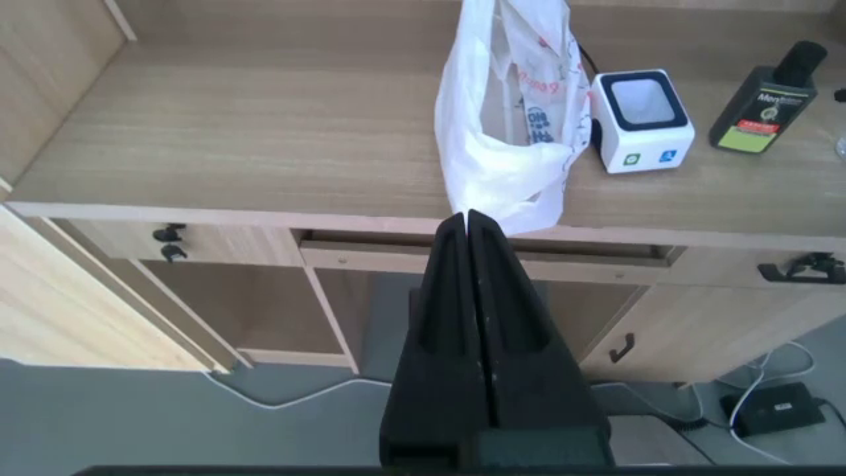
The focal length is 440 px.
- would the small dark bottle be more than 10 cm across
Return a boolean.
- false
- Work out how far the bag is from the camera's viewpoint.
- around 61.1 cm
- Please report the distance between the lens and the small dark bottle.
- around 49.7 cm
